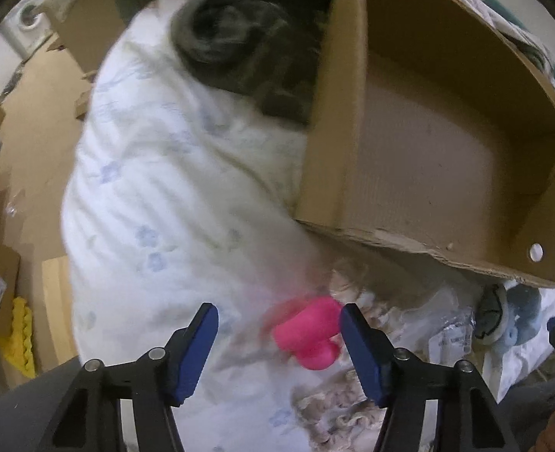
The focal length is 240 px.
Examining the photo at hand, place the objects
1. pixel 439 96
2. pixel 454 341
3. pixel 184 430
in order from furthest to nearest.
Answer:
pixel 439 96 > pixel 454 341 > pixel 184 430

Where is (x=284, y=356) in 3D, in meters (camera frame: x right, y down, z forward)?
(0.004, 0.089, 0.145)

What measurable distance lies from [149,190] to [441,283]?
245 mm

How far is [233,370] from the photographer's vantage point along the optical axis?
0.14 metres

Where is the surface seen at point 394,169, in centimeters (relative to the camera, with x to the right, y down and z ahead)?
(9.6, -4.8, 17.6)

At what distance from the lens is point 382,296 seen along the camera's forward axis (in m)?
0.16

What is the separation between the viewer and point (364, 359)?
7.6cm

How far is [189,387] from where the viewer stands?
64mm

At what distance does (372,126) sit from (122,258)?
21.9 centimetres

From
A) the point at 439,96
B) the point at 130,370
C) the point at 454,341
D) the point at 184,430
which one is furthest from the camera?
the point at 439,96

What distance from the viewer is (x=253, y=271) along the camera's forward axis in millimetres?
152

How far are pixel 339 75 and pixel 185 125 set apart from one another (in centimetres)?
11.9

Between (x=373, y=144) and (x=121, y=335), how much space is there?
241 mm

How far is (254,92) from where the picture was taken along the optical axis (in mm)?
171

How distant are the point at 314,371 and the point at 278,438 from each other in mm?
65

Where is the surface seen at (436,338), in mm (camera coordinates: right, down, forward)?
(138, 94, 154)

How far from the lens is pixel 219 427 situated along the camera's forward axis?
125 mm

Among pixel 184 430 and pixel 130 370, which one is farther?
pixel 184 430

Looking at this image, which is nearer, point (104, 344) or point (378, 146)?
point (104, 344)

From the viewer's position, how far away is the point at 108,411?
4.2cm

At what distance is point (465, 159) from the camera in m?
0.18

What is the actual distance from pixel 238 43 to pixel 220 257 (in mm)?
167

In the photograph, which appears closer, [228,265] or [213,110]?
[228,265]
